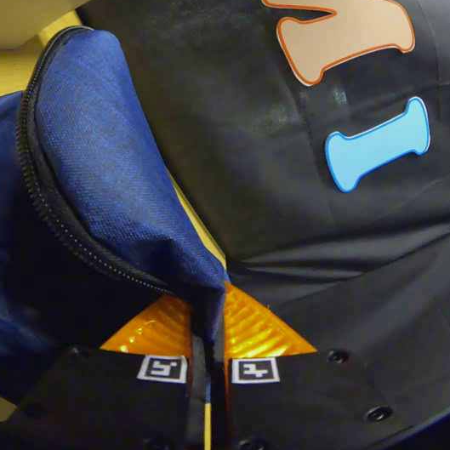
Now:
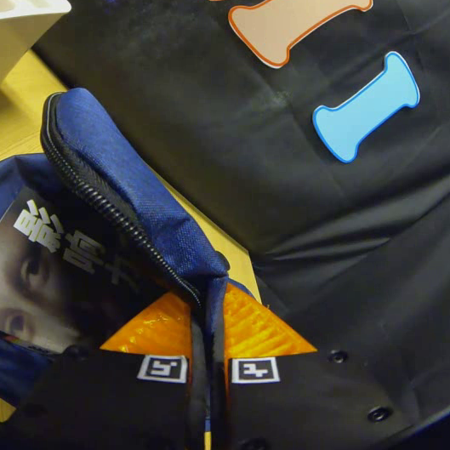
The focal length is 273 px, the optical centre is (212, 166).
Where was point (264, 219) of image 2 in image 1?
[249, 227]
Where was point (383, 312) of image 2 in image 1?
[336, 343]
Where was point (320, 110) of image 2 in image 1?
[334, 135]
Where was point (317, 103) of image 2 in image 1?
[334, 128]
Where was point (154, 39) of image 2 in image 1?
[200, 28]
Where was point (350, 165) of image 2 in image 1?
[346, 195]
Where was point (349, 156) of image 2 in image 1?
[348, 186]
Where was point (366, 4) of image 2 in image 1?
[407, 46]
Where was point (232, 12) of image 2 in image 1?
[282, 22]
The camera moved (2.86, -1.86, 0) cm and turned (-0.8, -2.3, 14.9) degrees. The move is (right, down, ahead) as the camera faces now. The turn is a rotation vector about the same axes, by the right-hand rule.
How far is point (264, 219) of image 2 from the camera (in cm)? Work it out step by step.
In image 1: (249, 227)
Lens distortion: too large to triangulate
Estimated depth ≈ 66.3 cm
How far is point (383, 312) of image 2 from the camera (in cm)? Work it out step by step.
In image 1: (336, 343)
Lens distortion: too large to triangulate
Estimated depth ≈ 58.0 cm
